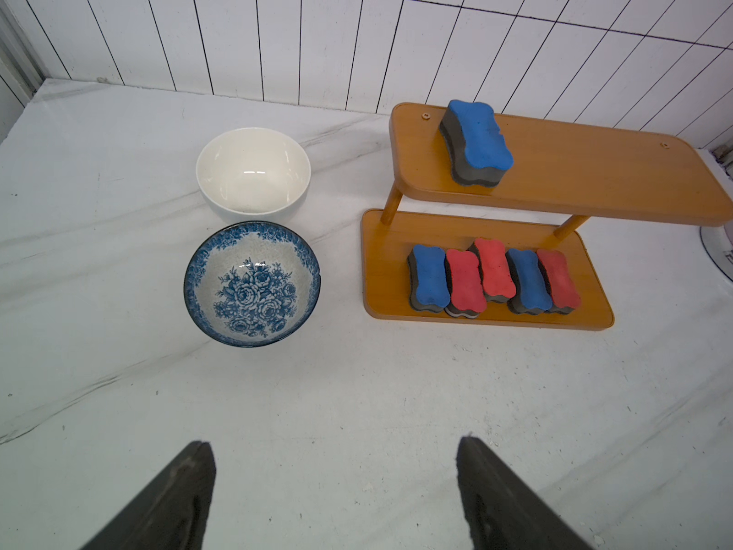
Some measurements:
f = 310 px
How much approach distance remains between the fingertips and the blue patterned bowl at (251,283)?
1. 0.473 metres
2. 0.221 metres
2
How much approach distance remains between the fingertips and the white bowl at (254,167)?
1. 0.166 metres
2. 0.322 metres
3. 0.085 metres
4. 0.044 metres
2
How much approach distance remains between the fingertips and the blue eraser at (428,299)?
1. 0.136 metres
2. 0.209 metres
2
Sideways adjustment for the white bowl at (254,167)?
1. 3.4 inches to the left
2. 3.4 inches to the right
1
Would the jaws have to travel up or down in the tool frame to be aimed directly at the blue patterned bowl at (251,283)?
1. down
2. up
1
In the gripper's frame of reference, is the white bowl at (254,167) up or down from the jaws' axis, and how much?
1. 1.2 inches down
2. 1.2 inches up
2
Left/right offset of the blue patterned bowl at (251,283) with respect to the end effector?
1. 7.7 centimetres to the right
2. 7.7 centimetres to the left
2
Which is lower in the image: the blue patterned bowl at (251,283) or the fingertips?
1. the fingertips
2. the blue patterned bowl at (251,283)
1
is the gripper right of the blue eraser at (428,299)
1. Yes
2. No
2
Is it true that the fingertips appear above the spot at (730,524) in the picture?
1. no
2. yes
2
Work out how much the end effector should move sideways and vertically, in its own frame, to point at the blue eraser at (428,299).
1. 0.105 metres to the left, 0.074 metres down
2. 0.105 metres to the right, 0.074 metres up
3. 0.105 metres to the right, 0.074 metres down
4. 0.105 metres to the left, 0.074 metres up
3
